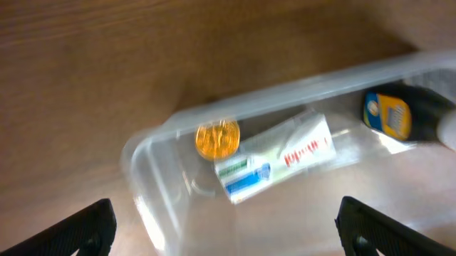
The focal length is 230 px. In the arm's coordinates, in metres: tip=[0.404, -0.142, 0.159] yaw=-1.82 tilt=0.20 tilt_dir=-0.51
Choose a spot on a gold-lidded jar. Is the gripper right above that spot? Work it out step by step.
Gold-lidded jar: at (217, 136)
Going straight down, the gripper lands at: (221, 133)
Error right in the picture ≈ -0.004 m
Error up in the picture ≈ -0.002 m
Picture right, in the arm's axes = (cos(yaw), sin(yaw)) = (cos(-1.82), sin(-1.82)) = (-0.247, -0.969)
Picture up, in the arm's axes = (-sin(yaw), cos(yaw)) = (0.969, -0.247)
Move = error right × picture right + error up × picture up = -0.004 × (-0.247, -0.969) + (-0.002) × (0.969, -0.247) = (-0.001, 0.004) m
New position = tip + move = (0.404, -0.142) + (-0.001, 0.004) = (0.403, -0.138) m
Distance to move = √((-0.001)² + 0.004²) = 0.004 m
Lined up (within 0.02 m)? 0.004 < 0.02, so yes
